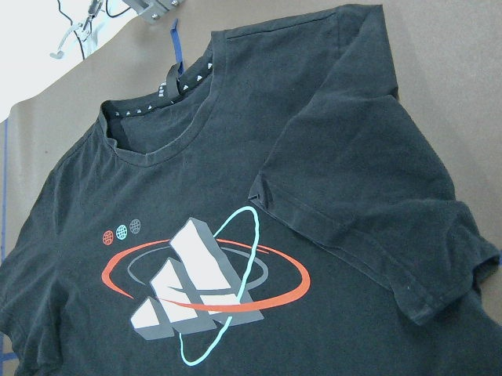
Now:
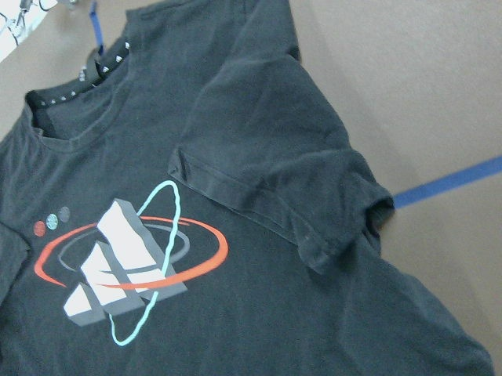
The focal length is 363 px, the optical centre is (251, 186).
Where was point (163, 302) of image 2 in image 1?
[237, 328]
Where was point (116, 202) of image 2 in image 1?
[191, 221]
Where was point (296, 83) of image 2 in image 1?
[399, 125]
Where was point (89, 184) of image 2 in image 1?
[163, 200]
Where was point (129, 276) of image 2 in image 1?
[201, 296]
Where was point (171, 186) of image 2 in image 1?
[251, 212]
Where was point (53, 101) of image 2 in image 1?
[128, 113]
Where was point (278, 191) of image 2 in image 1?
[373, 234]
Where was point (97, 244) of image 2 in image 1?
[169, 260]
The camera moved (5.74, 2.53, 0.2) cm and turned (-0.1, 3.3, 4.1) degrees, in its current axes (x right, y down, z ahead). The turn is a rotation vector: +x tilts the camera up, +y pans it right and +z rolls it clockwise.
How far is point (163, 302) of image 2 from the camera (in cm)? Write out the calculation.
Same point in image 1: (237, 328)
Lens distortion: small
Without the rotation = (237, 328) rotated by (0.1, -3.3, -4.1) degrees = (226, 329)
Parallax in x = 226 - 163 = 63 px
Pixels from centre = 226 - 251 = -25 px
Depth = (focal length × move right - pixels from centre × move ahead) / parallax = (363 × 5.74 - (-25) × 0.2) / 63 = (2083.62 - (-5)) / 63 = 2088.62 / 63 = 33.2 cm
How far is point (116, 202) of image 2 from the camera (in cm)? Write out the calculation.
Same point in image 1: (191, 221)
Lens distortion: small
Without the rotation = (191, 221) rotated by (0.1, -3.3, -4.1) degrees = (172, 226)
Parallax in x = 172 - 116 = 56 px
Pixels from centre = 172 - 251 = -79 px
Depth = (focal length × move right - pixels from centre × move ahead) / parallax = (363 × 5.74 - (-79) × 0.2) / 56 = (2083.62 - (-15.8)) / 56 = 2099.42 / 56 = 37.5 cm
